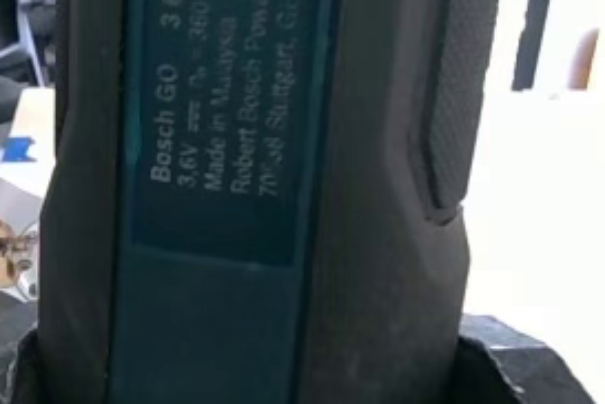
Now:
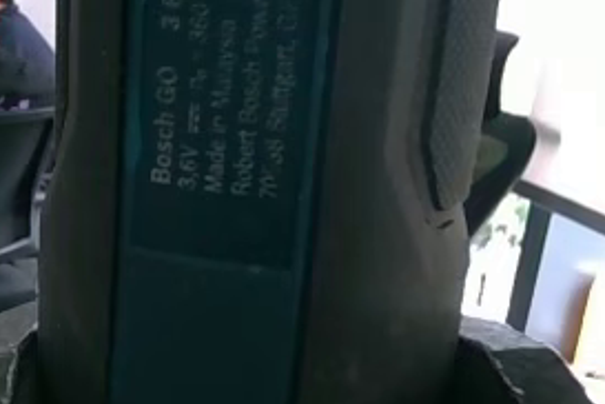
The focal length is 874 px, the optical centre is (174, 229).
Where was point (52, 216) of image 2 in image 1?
on the gripper
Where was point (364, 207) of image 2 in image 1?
on the gripper
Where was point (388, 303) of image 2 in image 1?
on the gripper
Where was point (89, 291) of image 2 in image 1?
on the gripper
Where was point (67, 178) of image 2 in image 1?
on the gripper
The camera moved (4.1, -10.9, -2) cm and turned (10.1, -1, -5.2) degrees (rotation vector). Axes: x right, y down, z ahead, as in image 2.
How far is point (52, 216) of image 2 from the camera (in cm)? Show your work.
Same point in image 1: it moves with the camera, so can't triangulate
Depth by eye ≈ 7.2 cm
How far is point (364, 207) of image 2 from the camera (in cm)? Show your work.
Same point in image 1: it moves with the camera, so can't triangulate
Depth by eye ≈ 6.3 cm
